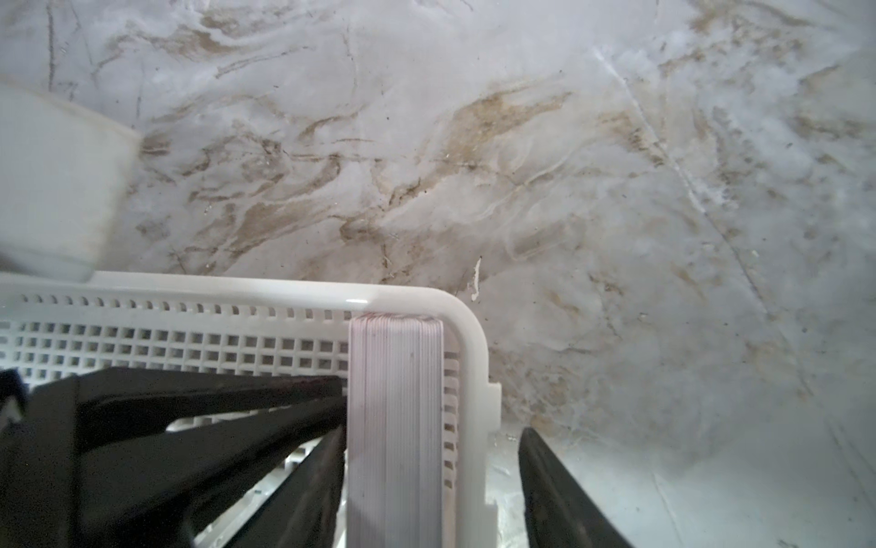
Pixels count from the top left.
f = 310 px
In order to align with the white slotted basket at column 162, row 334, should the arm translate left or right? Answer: left
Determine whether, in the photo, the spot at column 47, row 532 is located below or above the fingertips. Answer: below
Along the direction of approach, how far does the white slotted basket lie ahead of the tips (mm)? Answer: 52
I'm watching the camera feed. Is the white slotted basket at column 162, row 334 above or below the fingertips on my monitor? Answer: above
